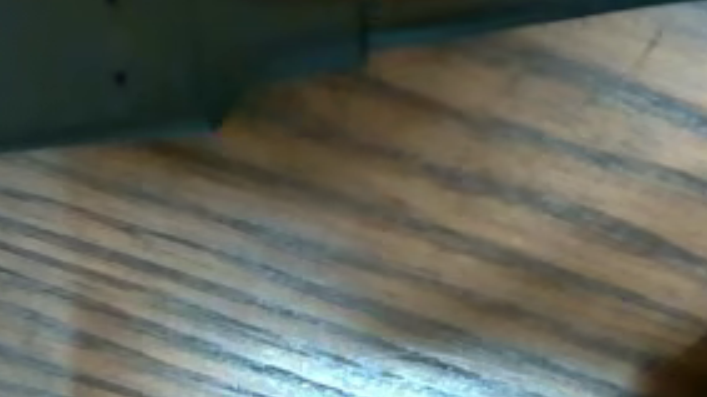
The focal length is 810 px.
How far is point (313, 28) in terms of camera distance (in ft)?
0.22

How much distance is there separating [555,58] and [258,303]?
36 mm

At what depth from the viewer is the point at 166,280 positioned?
0.08 m

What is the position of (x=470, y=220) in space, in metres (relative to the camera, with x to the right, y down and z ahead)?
(0.011, 0.002, 0.076)

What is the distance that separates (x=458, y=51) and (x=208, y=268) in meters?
0.03

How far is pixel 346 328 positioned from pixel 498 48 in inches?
1.22

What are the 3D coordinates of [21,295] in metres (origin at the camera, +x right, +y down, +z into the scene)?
(-0.033, 0.010, 0.082)

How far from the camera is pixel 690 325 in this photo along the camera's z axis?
0.08 m

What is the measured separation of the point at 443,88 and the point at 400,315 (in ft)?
0.08

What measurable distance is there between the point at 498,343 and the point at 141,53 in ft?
0.14

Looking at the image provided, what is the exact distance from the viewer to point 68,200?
0.08 metres

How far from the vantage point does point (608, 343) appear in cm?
8.0

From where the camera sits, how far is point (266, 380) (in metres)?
0.08

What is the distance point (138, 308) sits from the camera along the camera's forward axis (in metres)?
0.08

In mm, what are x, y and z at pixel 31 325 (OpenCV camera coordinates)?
(-33, 13, 83)

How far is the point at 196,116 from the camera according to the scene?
0.221 ft

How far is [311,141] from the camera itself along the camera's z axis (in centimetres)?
7.3
